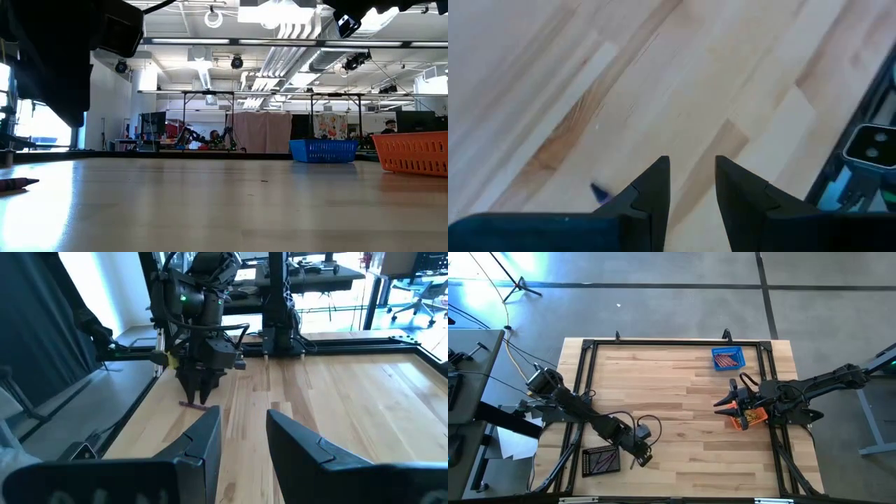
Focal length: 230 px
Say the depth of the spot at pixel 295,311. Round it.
Approximately 64 cm.
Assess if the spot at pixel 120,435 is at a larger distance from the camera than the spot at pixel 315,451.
Yes.
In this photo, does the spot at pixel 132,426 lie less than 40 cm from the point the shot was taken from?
No.
